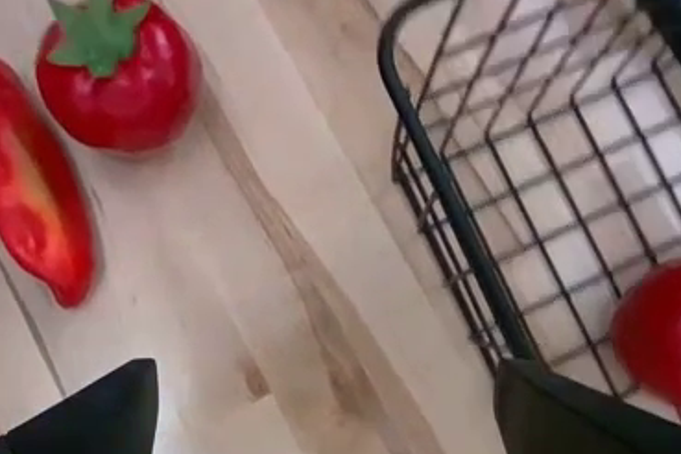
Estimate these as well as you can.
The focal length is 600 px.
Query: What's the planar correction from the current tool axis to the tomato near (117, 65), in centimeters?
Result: left: 7.7 centimeters and up: 5.5 centimeters
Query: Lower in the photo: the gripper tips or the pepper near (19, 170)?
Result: the gripper tips
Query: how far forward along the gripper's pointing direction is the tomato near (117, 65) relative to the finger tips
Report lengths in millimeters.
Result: 158 millimeters
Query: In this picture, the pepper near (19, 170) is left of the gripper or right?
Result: left
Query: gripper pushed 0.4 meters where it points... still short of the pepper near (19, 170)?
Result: no
